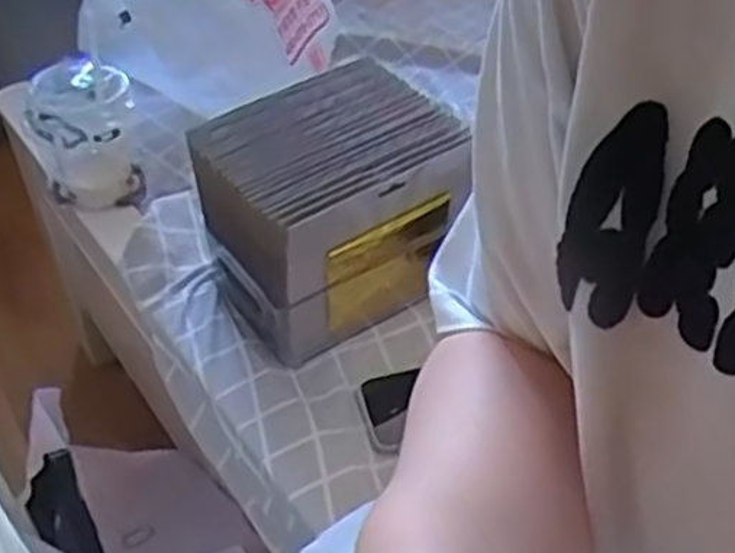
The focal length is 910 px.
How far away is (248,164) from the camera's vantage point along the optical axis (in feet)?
2.354

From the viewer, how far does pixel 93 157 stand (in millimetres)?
901

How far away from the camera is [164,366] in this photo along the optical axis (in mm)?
817

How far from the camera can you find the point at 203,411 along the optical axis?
30.65 inches

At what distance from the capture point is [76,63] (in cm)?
93.0

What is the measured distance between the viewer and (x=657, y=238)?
0.273 meters

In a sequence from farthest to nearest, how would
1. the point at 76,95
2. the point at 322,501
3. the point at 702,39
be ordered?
the point at 76,95 → the point at 322,501 → the point at 702,39

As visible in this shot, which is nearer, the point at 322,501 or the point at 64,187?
the point at 322,501

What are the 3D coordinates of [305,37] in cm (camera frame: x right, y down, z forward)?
(-7.4, -28.4, 107.5)

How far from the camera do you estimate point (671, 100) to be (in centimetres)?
24.9

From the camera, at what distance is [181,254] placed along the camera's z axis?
0.879 meters

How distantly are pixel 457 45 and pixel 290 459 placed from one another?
71.0 centimetres

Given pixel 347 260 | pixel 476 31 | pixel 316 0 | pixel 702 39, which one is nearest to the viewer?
pixel 702 39

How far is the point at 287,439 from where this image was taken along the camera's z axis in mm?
713

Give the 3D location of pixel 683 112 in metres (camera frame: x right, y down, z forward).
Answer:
(0.089, -0.046, 0.249)

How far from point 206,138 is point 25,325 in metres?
0.682

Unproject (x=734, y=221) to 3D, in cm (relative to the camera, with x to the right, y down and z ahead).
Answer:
(10.1, -1.5, 24.5)

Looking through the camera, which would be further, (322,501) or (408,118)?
(408,118)

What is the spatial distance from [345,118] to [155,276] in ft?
0.772

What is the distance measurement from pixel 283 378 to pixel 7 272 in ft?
2.460

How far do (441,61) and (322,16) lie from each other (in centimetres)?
17.6

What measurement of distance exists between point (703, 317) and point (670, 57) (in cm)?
7.6

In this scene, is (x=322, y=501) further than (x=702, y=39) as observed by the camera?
Yes
